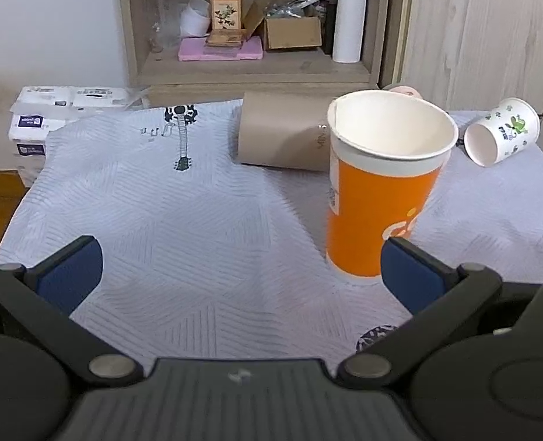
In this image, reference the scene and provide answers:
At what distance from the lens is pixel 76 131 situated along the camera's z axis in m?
0.488

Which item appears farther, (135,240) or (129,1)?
(129,1)

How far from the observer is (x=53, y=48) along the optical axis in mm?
1059

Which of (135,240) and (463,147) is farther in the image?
(463,147)

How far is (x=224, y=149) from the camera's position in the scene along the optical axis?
1.553 ft

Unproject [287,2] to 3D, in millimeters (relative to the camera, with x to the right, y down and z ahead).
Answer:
(46, -525, 964)

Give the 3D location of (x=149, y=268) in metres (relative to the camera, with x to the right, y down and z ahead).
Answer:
(-0.100, 0.041, 0.350)

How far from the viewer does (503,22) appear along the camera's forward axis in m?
0.691

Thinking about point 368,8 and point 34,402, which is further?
point 368,8

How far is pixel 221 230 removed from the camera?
38.7cm

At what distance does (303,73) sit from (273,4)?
0.222 metres

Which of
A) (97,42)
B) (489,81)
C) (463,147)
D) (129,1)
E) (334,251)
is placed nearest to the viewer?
(334,251)

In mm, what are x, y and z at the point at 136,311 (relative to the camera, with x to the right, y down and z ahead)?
(-100, 72, 316)

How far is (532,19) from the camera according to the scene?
0.687 meters

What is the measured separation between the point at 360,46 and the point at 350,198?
66.7 centimetres

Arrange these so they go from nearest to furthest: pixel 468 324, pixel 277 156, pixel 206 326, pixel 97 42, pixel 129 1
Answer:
pixel 468 324, pixel 206 326, pixel 277 156, pixel 129 1, pixel 97 42

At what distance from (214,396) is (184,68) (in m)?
0.859

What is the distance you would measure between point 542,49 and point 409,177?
744 mm

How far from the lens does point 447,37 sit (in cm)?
71.0

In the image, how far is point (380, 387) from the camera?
0.063 meters

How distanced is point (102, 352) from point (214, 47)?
897mm

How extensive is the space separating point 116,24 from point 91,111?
11.30 inches

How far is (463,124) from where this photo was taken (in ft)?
1.701
